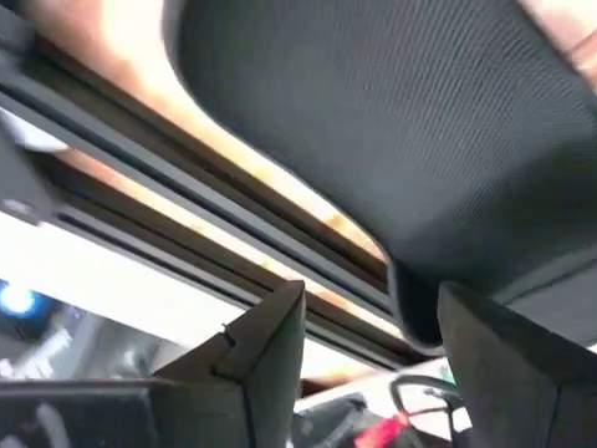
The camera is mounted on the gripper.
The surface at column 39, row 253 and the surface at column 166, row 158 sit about 13.7 cm from each other.
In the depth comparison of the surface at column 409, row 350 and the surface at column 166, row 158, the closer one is the surface at column 166, row 158.
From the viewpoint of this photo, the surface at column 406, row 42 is 12.5 cm away.
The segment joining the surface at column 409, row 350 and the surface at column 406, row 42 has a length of 24.5 cm.
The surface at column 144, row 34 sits 14.4 cm from the camera.
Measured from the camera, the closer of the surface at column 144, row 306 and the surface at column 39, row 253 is the surface at column 39, row 253.
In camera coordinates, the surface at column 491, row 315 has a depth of 7.9 cm.
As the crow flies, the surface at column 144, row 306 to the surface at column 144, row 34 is 20.2 cm.
